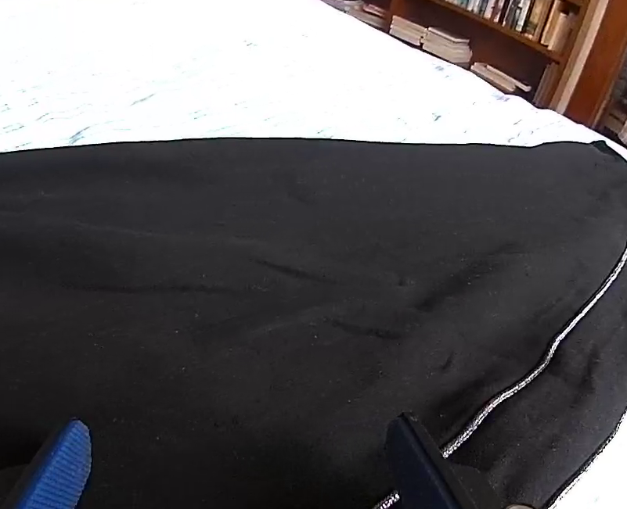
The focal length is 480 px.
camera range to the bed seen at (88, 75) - 0.36 m
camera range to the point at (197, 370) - 0.15 m
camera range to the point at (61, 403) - 0.13 m
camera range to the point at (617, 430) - 0.17 m
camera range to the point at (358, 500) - 0.12 m
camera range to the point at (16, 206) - 0.19 m
